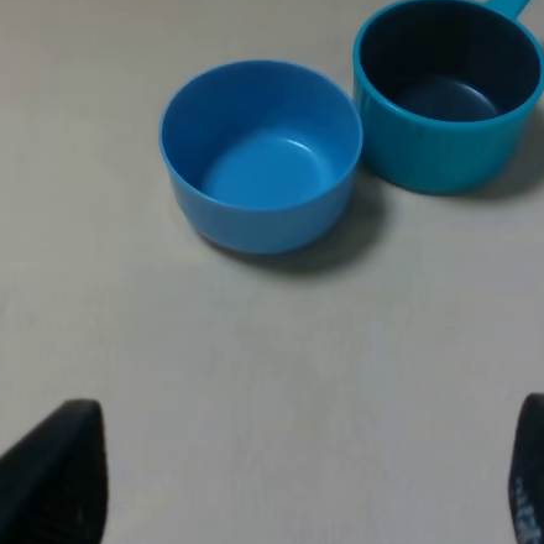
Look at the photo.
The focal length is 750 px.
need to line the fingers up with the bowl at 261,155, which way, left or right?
left
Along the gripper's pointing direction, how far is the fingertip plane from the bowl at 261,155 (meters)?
0.356
